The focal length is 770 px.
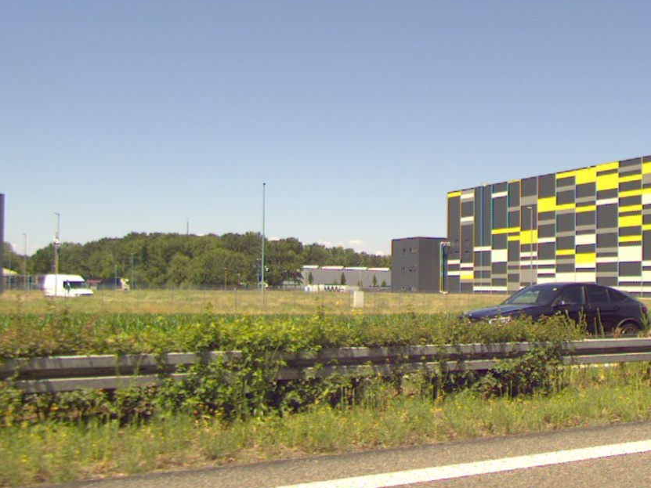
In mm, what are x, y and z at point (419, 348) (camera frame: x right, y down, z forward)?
(1081, 1138, 8657)

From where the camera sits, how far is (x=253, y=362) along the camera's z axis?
774cm

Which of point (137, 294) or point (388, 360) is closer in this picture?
point (388, 360)

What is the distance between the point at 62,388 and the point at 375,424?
2.80m

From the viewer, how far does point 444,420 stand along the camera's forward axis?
729 centimetres

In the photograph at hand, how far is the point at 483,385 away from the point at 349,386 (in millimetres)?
1862

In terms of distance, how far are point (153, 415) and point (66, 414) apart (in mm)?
760

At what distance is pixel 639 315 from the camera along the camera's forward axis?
1117cm

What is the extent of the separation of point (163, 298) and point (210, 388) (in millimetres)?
56741

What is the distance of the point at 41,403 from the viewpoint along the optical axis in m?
7.18

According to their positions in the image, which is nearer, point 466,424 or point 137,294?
point 466,424

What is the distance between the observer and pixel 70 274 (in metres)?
70.6

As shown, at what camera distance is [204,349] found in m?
7.64

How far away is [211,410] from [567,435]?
3375 millimetres

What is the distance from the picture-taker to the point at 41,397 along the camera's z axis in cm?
742

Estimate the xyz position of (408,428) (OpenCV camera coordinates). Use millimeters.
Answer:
(771, 1635, 6996)

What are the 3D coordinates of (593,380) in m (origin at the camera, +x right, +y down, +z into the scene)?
(3.62, 1.76, 10.08)

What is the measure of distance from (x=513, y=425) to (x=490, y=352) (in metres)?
1.91

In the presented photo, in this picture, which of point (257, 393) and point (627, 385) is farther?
point (627, 385)

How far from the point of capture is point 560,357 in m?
9.62

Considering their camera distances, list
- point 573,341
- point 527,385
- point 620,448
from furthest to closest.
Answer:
point 573,341 > point 527,385 > point 620,448

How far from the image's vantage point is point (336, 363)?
8198 millimetres

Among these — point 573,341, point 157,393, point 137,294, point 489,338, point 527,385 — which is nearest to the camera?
point 157,393
